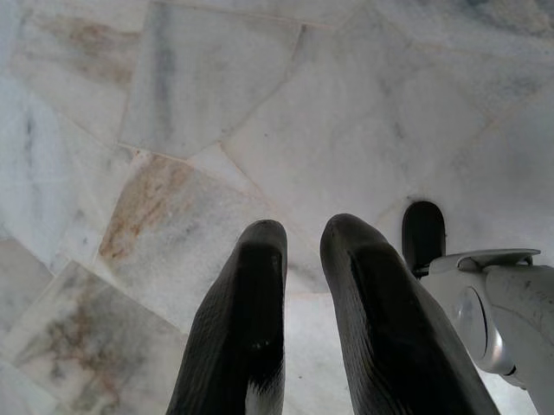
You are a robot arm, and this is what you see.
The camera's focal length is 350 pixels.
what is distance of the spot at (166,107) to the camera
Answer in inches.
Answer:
The spot at (166,107) is at a depth of 30.2 in.
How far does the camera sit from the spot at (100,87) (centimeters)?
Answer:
The distance between the lens and the spot at (100,87) is 81.7 cm.
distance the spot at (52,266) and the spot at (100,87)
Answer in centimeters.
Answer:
The estimated distance from the spot at (100,87) to the spot at (52,266) is 44.8 cm.
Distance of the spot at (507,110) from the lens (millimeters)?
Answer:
The distance between the lens and the spot at (507,110) is 616 mm.
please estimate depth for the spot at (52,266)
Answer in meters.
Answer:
Along the camera's viewing axis, the spot at (52,266) is 0.852 m out.
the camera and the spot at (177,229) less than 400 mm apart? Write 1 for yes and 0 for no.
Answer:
0
